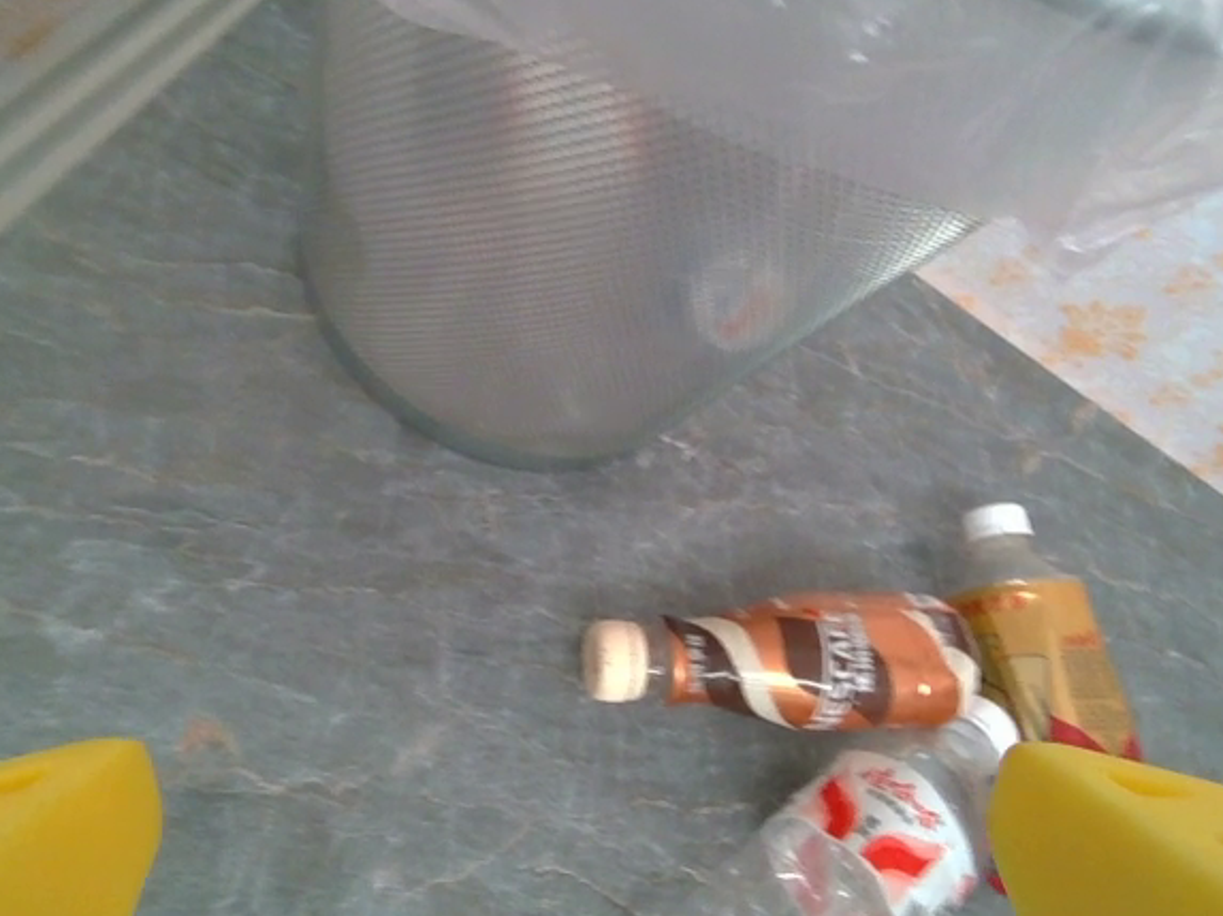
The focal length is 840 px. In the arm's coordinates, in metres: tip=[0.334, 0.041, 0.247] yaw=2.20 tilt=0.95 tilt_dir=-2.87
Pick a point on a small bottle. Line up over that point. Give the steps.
Small bottle: pixel (816, 660)
Spot straight below the gripper: (288, 821)
Offset right in the picture ~ 0.189 m
Offset up in the picture ~ 0.059 m
Picture right, in the arm's axes = (cos(yaw), sin(yaw)) = (cos(2.20), sin(2.20)) = (-0.589, 0.808)
Picture up, in the arm's axes = (-sin(yaw), cos(yaw)) = (-0.808, -0.589)
Move = offset right * picture right + offset up * picture up = 0.189 * (-0.589, 0.808) + 0.059 * (-0.808, -0.589) = (-0.159, 0.118) m
Target = tip + move = (0.334, 0.041) + (-0.159, 0.118) = (0.175, 0.159) m
Length of the move = sqrt((-0.159)**2 + 0.118**2) = 0.198 m
Already lined up (within 0.02 m)? 0.198 >= 0.02, so no
